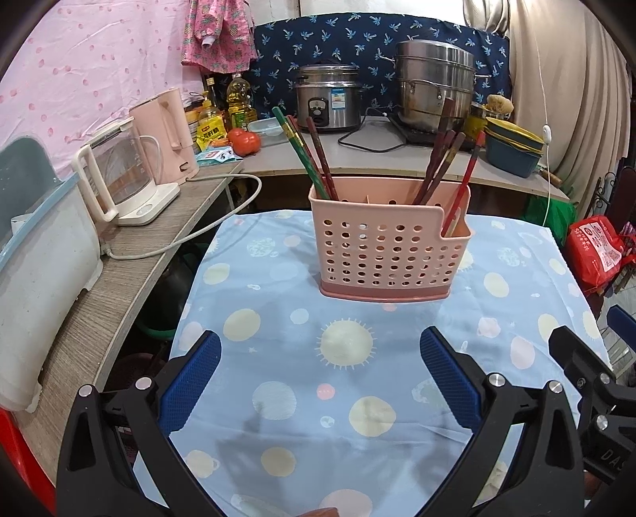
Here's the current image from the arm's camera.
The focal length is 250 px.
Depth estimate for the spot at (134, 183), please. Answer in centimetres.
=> ~38.9 cm.
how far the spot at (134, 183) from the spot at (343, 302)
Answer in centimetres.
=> ~47.5 cm.
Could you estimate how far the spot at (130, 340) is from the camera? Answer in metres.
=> ~0.494 m.
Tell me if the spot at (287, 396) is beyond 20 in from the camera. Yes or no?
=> No.
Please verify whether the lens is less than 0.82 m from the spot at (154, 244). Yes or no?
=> Yes.
